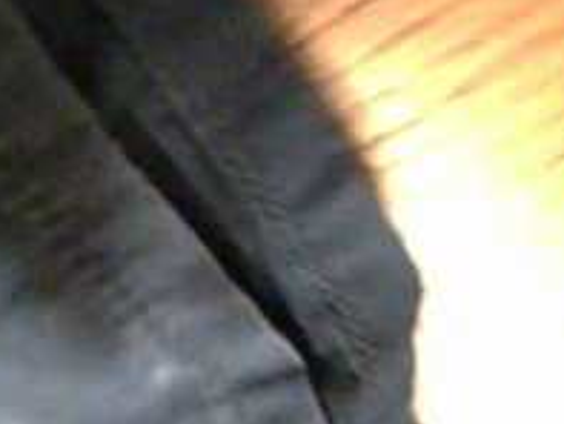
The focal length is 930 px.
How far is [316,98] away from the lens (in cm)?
10.9

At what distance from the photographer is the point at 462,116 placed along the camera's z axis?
0.115 meters

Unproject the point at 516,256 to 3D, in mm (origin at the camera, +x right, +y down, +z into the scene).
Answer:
(31, 6, 128)

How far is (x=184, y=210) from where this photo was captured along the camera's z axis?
0.372 feet

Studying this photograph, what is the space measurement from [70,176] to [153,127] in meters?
0.012

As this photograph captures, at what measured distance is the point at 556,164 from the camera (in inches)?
4.77

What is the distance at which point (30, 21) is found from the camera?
0.098 m

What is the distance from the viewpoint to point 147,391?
12.8 cm

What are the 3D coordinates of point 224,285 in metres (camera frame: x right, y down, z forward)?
(-0.008, 0.009, 0.120)

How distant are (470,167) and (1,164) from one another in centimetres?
5.8

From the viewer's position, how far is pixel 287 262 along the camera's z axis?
4.74 inches

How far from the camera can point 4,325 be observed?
0.118 meters

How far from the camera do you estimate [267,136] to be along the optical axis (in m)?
0.110

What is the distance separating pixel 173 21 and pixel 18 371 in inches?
2.07

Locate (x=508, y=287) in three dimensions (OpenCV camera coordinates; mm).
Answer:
(30, 10, 131)

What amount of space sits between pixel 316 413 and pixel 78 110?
58mm

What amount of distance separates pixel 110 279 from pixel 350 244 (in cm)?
3.1
